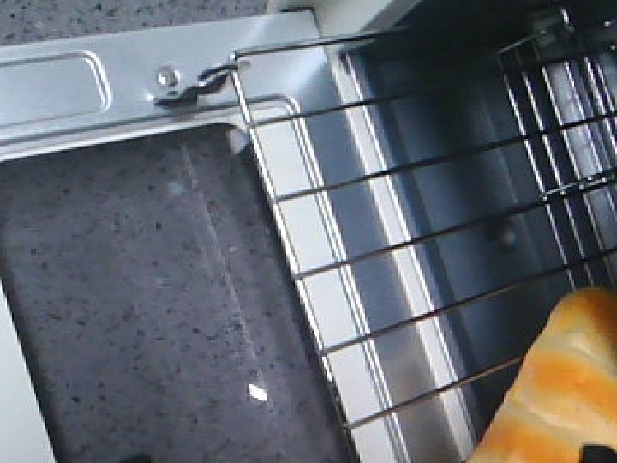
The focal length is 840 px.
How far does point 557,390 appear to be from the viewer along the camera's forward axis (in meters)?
0.24

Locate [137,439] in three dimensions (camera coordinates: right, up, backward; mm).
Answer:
(-56, -68, -278)

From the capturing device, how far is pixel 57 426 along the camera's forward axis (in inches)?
10.47

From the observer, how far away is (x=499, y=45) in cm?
33.5

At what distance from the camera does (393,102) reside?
12.30 inches

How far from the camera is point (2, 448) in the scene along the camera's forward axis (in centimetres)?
23.6

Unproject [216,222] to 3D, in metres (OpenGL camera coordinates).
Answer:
(-0.034, 0.003, -0.314)

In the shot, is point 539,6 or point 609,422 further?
point 539,6

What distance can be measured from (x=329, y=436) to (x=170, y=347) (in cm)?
6.8

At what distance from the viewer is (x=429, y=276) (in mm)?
304

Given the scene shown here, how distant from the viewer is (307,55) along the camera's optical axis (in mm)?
302

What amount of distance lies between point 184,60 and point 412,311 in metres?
0.12

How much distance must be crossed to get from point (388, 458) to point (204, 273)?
9.3cm

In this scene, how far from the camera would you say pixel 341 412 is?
0.27 metres

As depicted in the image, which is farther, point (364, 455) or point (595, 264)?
point (595, 264)

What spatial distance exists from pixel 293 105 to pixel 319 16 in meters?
0.04

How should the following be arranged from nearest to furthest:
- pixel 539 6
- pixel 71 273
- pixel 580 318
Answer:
pixel 580 318 < pixel 71 273 < pixel 539 6

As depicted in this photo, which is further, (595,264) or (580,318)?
(595,264)

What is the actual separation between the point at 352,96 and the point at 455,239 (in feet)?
0.21

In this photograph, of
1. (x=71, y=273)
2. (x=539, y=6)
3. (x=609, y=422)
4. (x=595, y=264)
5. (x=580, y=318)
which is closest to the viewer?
(x=609, y=422)

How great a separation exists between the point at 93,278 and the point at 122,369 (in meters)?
0.03

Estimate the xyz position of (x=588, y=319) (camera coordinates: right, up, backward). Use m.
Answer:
(0.087, -0.027, -0.255)

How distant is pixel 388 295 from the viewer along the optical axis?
0.29 meters
